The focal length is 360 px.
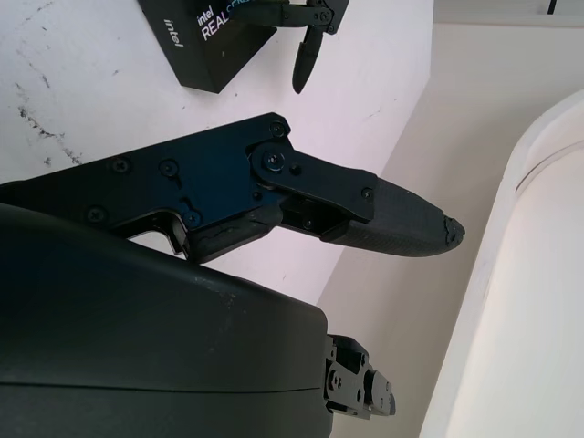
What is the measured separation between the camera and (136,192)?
76 millimetres

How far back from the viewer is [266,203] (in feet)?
0.287

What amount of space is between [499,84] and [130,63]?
4.763 ft

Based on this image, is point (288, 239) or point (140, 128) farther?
point (288, 239)

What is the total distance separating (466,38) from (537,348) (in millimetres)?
1239

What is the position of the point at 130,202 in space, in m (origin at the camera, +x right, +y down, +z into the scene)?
(-0.035, -0.004, 0.075)

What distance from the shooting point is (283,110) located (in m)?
0.430

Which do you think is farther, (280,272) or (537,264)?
(537,264)

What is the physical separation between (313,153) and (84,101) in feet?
1.119

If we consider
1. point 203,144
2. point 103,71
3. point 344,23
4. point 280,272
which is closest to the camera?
point 203,144

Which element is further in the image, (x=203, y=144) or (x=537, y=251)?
(x=537, y=251)

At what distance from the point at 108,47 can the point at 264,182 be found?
215 millimetres

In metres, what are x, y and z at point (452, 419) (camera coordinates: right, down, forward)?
(0.333, 0.434, 0.775)

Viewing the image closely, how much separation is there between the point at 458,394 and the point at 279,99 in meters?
0.692

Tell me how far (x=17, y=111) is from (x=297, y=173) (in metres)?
0.201

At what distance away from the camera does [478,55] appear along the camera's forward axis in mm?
1433

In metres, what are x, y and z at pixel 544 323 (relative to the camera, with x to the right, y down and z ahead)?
(0.631, 0.266, 0.914)

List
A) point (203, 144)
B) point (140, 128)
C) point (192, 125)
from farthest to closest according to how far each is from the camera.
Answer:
1. point (192, 125)
2. point (140, 128)
3. point (203, 144)

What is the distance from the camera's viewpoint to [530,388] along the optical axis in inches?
33.89

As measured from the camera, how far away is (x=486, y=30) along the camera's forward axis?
4.839 ft

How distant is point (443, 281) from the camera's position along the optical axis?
41.82 inches

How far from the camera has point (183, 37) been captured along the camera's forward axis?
0.814 feet

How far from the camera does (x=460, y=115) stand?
1331mm
